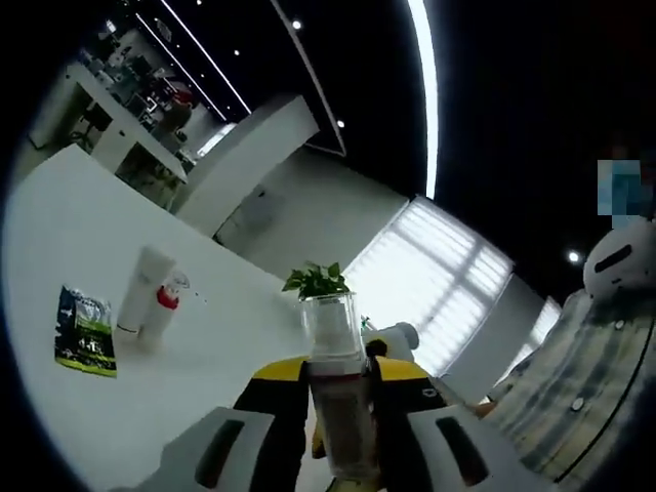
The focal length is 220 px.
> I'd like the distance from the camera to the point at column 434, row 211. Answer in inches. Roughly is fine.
108 in
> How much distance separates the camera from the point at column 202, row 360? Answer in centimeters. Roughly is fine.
35 cm
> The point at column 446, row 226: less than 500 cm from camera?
yes
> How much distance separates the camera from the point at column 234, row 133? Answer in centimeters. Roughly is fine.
232 cm
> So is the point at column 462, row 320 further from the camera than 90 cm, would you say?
yes
